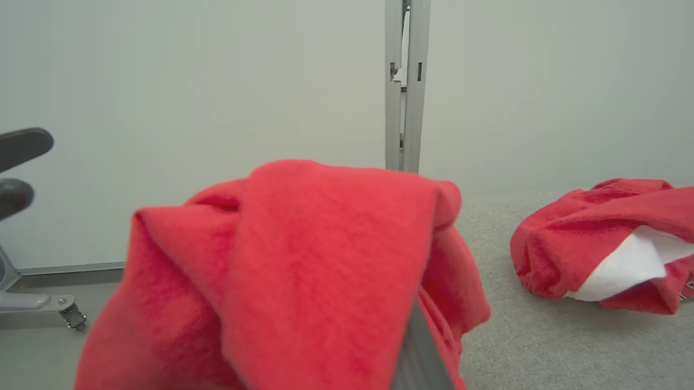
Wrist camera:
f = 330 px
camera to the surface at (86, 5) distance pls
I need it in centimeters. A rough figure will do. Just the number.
55

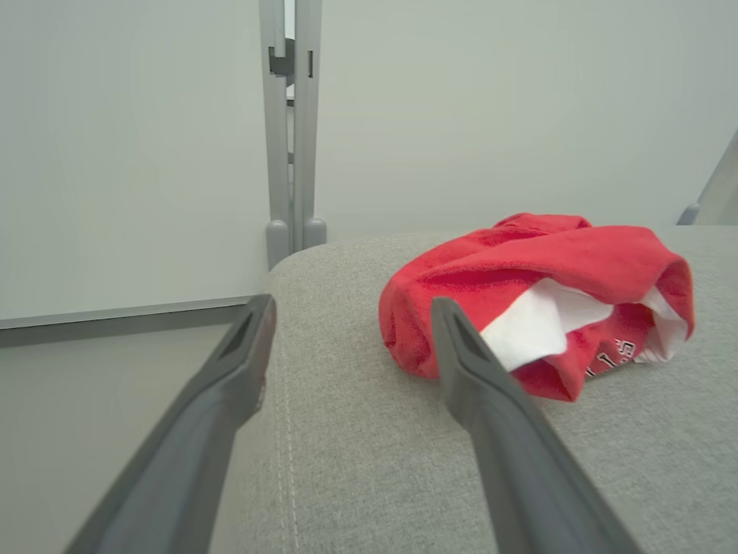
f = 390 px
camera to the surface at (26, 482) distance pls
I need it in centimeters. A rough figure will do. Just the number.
48

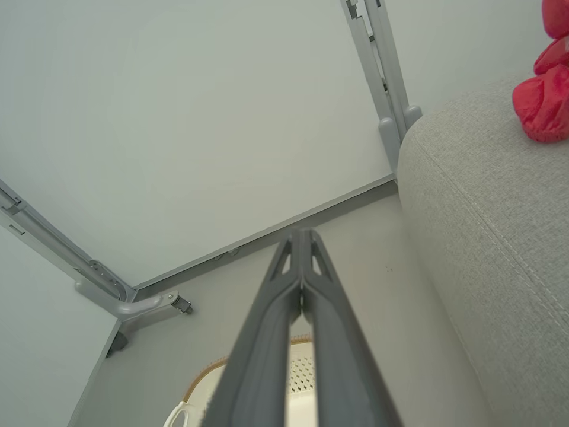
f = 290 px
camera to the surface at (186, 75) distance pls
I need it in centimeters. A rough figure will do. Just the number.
64

